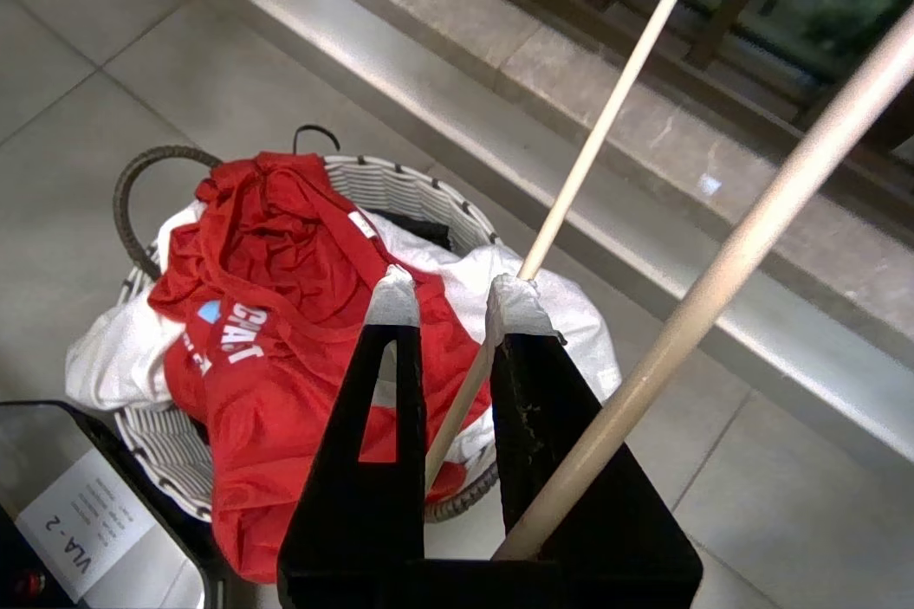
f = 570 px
Looking at the picture, what's the actual width of the paper label at <85, 521>? I need it in cm. 9.9 cm
Between the paper label at <85, 521> and the red garment at <277, 267>, what's the distance? I need it in cm. 30.5 cm
Who's closer to the camera, the laundry basket or the red garment? the red garment
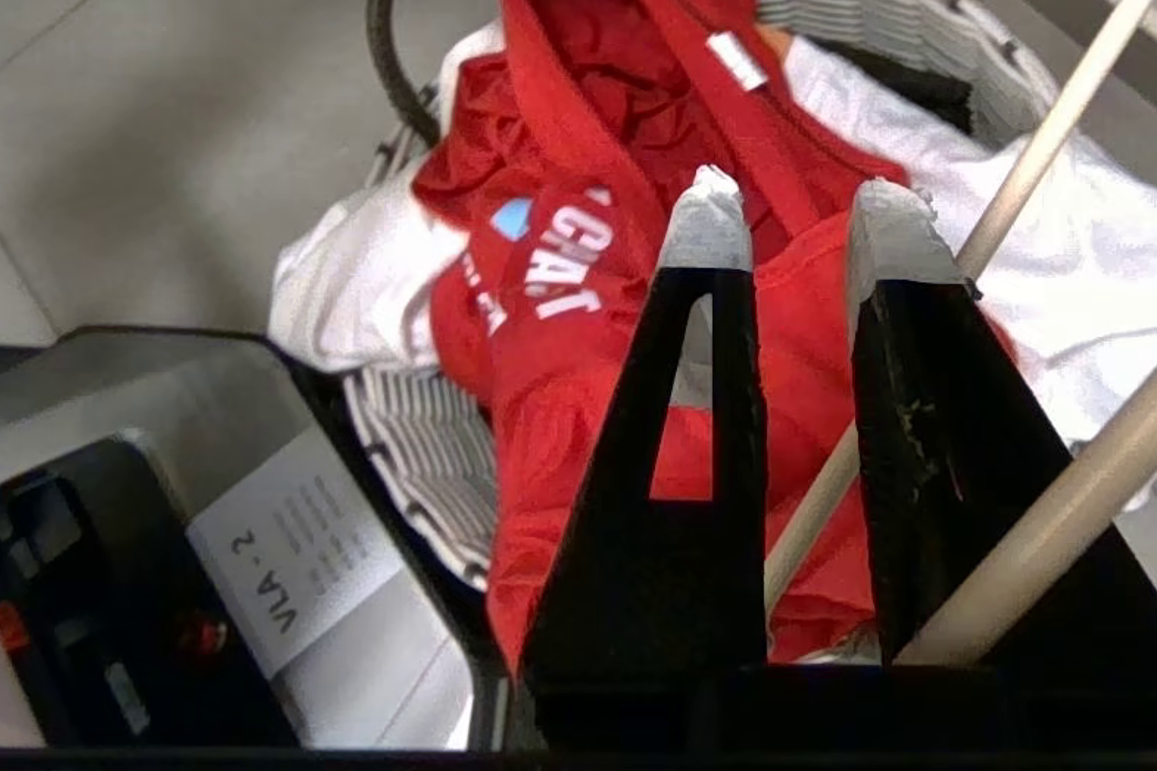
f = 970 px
Between the paper label at <292, 542> and the red garment at <605, 108>, what's the distance? I need it in cm. 31.0 cm
Who's closer to the camera, the paper label at <292, 542> or the red garment? the red garment
